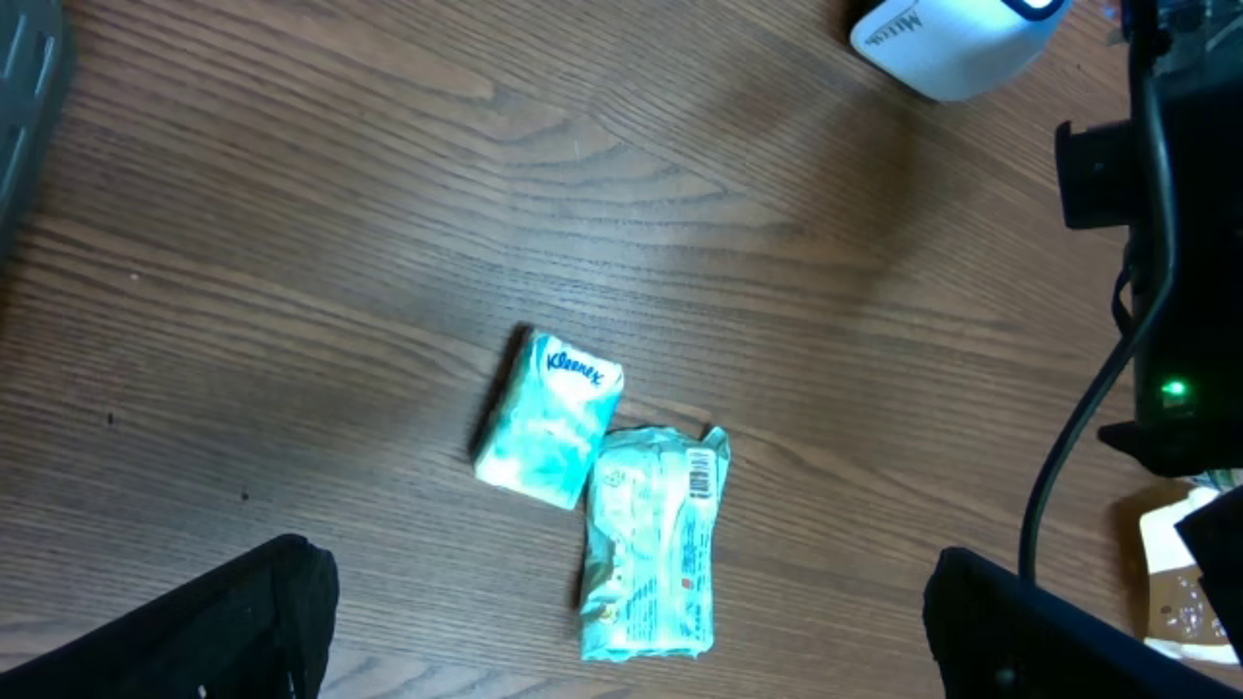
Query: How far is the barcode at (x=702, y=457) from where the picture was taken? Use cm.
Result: approx. 33.2 centimetres
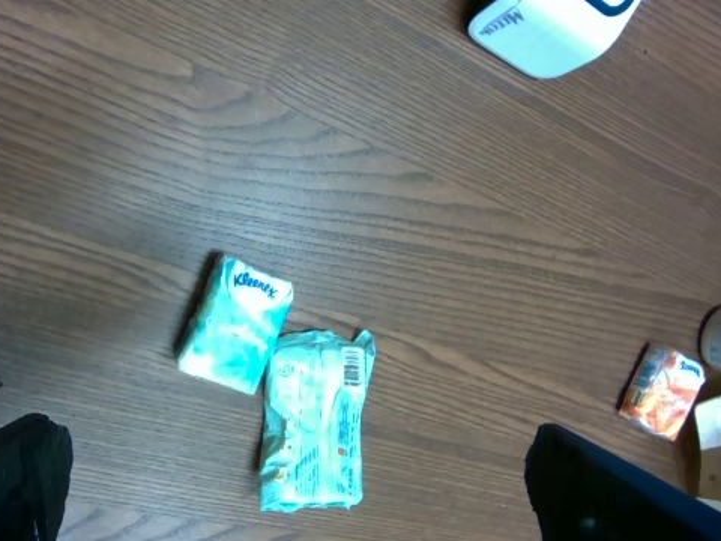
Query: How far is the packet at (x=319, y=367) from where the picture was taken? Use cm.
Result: approx. 32.3 centimetres
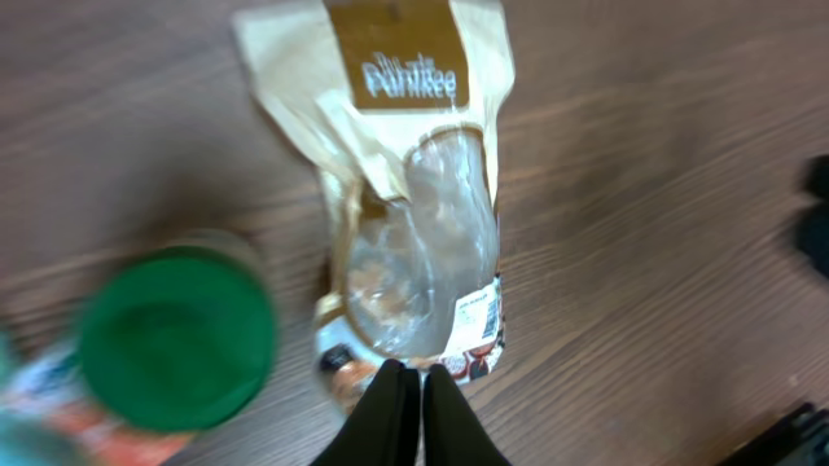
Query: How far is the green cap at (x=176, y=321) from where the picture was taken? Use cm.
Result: approx. 14.3 centimetres
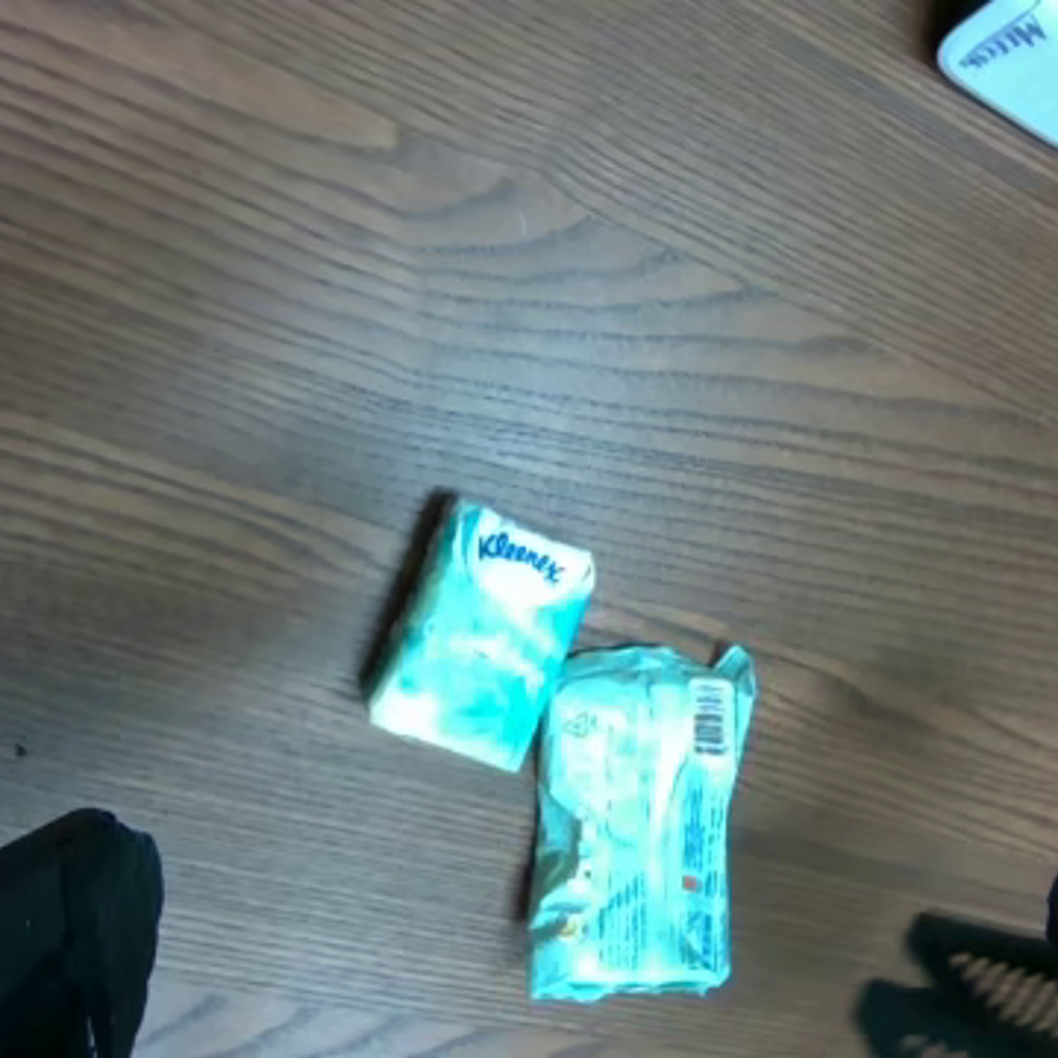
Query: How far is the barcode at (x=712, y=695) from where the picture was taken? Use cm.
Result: approx. 33.1 centimetres
